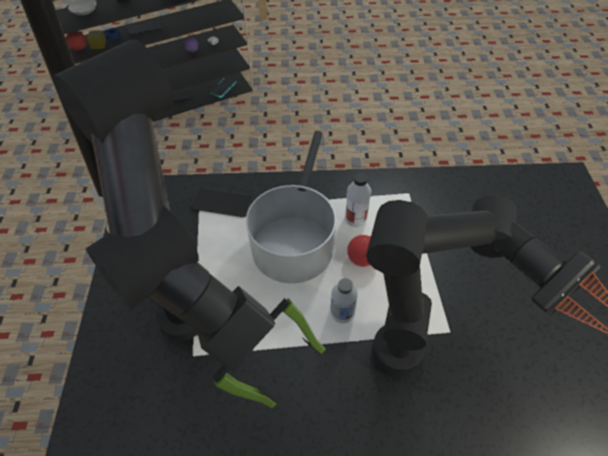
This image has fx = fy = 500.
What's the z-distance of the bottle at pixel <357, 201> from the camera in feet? 3.8
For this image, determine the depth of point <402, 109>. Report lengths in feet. 8.3
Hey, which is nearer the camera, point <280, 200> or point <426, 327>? point <426, 327>
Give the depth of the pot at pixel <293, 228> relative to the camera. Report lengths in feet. 4.0
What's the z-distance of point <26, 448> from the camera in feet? 5.1
